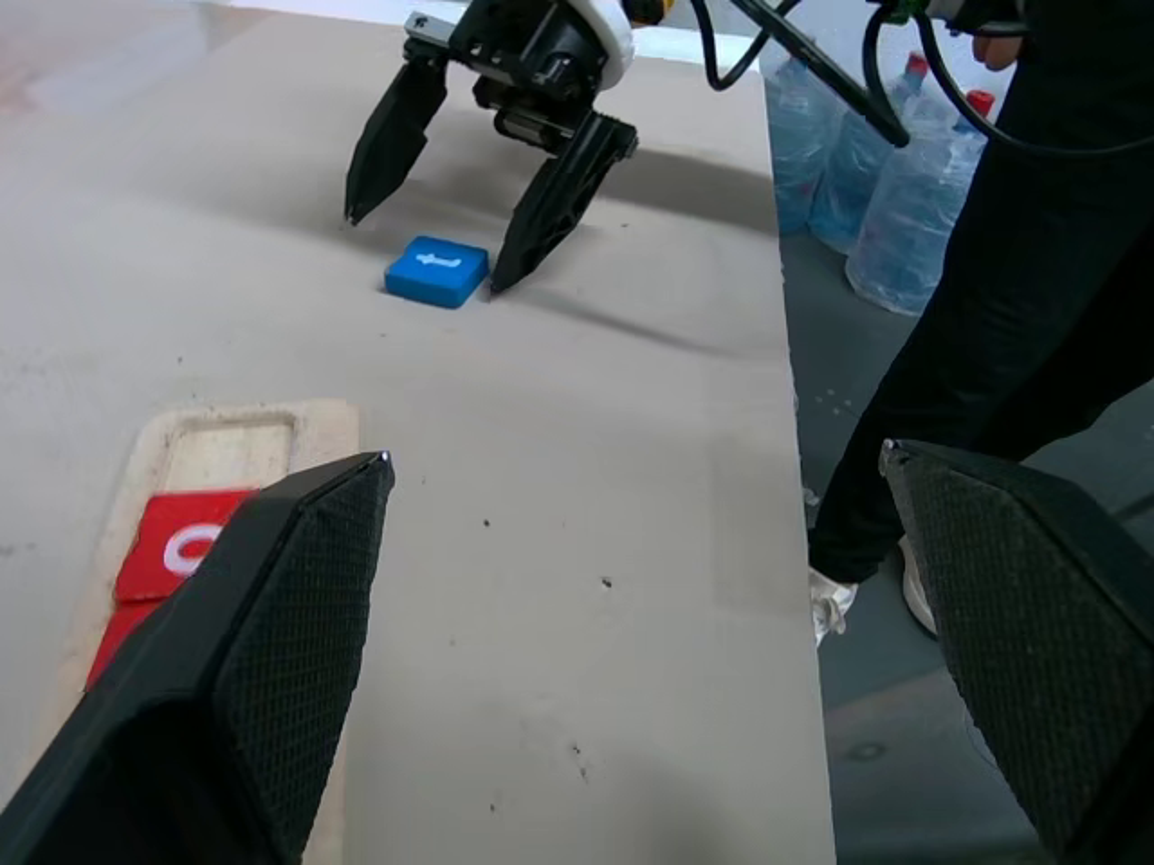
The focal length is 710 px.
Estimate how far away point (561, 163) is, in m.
0.26
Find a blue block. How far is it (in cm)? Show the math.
Pixel: (439, 271)
Endpoints: (395, 262), (480, 282)
Size in pixels = sqrt((480 - 395)**2 + (282 - 262)**2) = 87 px
True size ~ 3.2 cm
Distance from the camera = focal length * true size / size in pixels = 710 * 3.2 / 87 = 26.1 cm
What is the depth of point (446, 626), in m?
0.17
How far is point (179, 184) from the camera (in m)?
0.31
